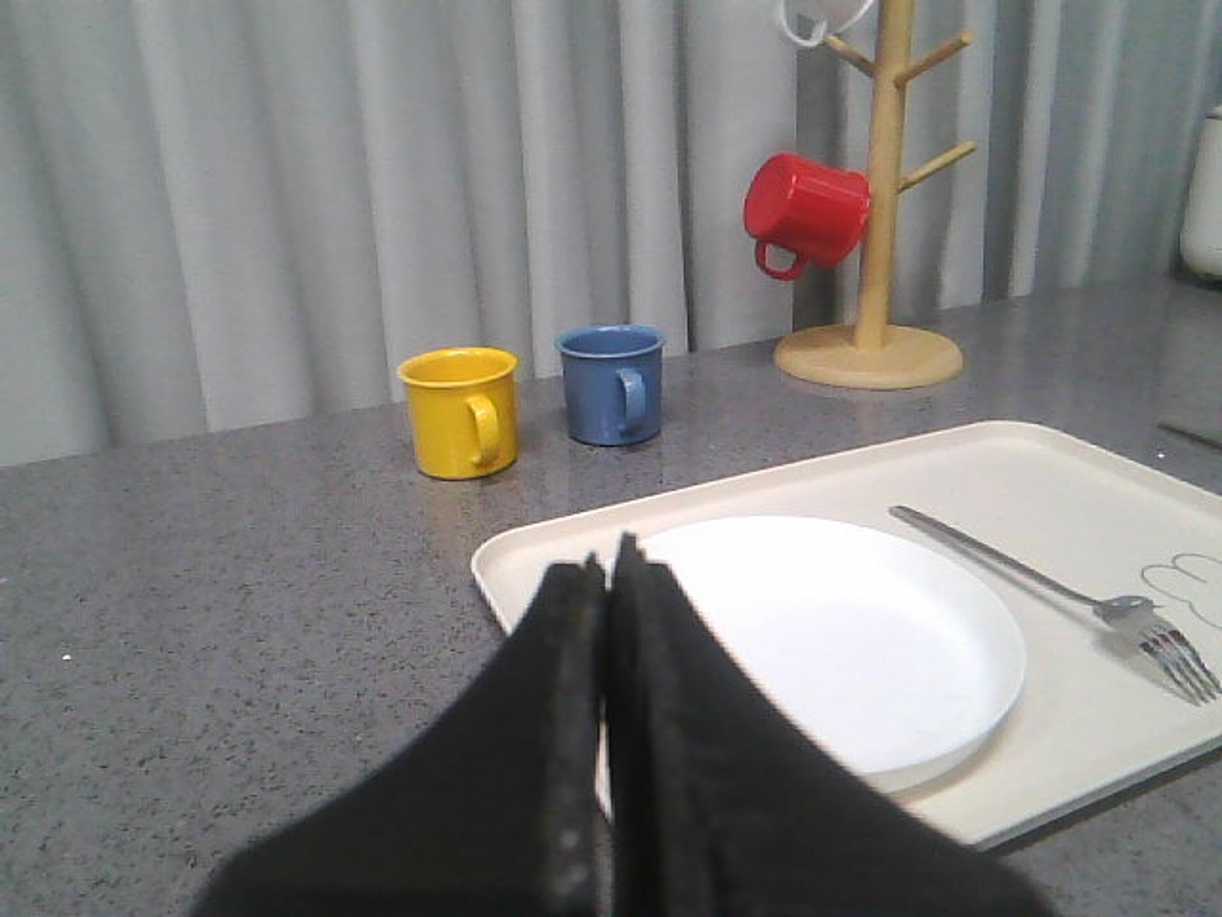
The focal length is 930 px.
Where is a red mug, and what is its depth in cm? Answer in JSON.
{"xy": [804, 209], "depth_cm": 68.9}
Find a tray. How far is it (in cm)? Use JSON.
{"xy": [1096, 725], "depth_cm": 35.7}
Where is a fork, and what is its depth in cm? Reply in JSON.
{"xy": [1131, 616], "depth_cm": 42.2}
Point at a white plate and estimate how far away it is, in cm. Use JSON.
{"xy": [888, 654], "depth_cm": 40.0}
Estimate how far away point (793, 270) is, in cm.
72.8
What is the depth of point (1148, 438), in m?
0.61
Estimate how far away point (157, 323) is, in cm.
69.0
